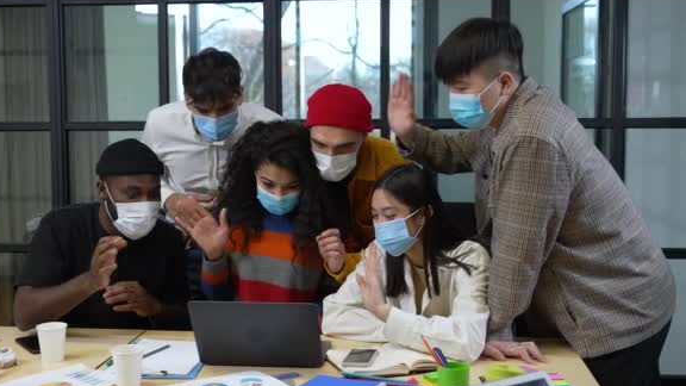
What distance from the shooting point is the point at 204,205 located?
2481 mm

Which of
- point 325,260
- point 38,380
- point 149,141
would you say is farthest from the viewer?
point 149,141

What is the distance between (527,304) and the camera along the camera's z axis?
72.3 inches

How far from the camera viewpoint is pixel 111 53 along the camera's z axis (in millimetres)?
3045

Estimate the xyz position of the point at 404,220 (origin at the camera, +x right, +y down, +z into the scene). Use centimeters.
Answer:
(19, 9, 204)

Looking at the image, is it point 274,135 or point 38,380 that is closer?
point 38,380

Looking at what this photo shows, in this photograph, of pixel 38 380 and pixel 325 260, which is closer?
pixel 38 380

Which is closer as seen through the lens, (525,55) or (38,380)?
(38,380)

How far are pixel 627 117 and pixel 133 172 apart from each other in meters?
1.99

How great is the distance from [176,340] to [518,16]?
6.14ft

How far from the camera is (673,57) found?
2797 millimetres

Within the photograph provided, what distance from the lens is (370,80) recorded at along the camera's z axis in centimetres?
292

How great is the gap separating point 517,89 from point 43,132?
2.19m

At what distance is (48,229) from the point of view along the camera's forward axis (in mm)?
2267

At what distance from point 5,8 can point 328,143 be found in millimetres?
1840

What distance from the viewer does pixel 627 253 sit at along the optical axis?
74.0 inches

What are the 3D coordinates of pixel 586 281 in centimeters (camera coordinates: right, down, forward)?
(68, 25, 187)

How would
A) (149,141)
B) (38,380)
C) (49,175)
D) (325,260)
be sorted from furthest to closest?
1. (49,175)
2. (149,141)
3. (325,260)
4. (38,380)

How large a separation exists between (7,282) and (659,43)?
10.3ft

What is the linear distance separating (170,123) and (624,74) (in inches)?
73.0

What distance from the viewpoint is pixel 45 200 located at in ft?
10.3

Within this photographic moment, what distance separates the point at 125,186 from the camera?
223 cm

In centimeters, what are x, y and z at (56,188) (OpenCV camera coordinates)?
(-129, -2, 305)
